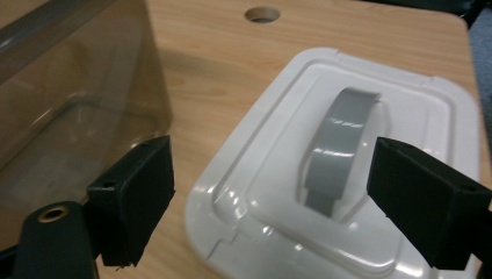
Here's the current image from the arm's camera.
the grey handle length estimate (centimeters)	9
the grey handle width across (centimeters)	3
closer: the grey handle or the lid	grey handle
point-to-point distance the lid @ (279, 192)–the grey handle @ (341, 144) (centimeters)	6
